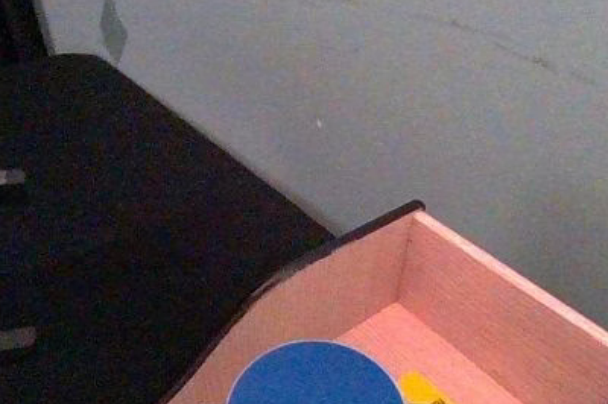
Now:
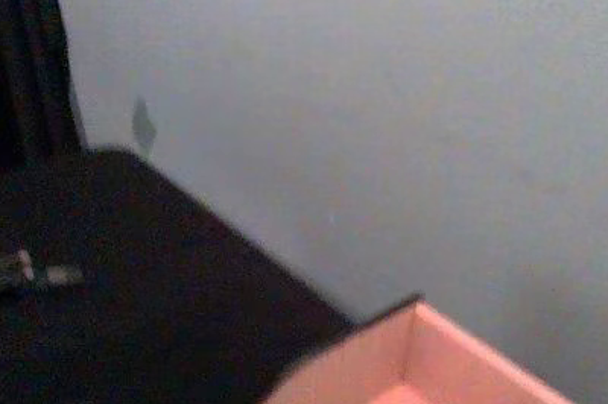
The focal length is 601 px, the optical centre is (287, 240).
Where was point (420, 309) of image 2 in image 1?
[418, 219]
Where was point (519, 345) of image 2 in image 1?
[523, 264]
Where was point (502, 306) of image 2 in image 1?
[506, 220]
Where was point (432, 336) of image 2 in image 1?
[431, 248]
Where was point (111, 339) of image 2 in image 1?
[74, 258]
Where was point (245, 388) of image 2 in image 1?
[220, 310]
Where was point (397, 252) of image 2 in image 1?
[390, 162]
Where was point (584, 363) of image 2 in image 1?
[596, 283]
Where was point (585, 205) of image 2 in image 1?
out of view
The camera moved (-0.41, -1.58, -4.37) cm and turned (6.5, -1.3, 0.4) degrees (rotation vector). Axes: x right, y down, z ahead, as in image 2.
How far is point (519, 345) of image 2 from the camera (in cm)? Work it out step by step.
In image 1: (523, 264)
Lens distortion: small
Without the rotation = (523, 264) rotated by (-6.5, 1.3, -0.4) degrees = (542, 332)
Disparity in x = 542 − 519 = 23 px
Pixels from centre = 542 − 287 = 255 px
Depth = (focal length × move right − pixels from centre × move ahead) / disparity = (601 × (-0.41) − 255 × (-4.37)) / 23 = (-246.41 − (-1114.35)) / 23 = 867.94 / 23 = 37.7 cm
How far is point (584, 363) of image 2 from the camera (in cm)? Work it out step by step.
In image 1: (596, 283)
Lens distortion: small
Without the rotation = (596, 283) rotated by (-6.5, 1.3, -0.4) degrees = (619, 351)
Disparity in x = 619 − 584 = 35 px
Pixels from centre = 619 − 287 = 332 px
Depth = (focal length × move right − pixels from centre × move ahead) / disparity = (601 × (-0.41) − 332 × (-4.37)) / 35 = (-246.41 − (-1450.84)) / 35 = 1204.43 / 35 = 34.4 cm
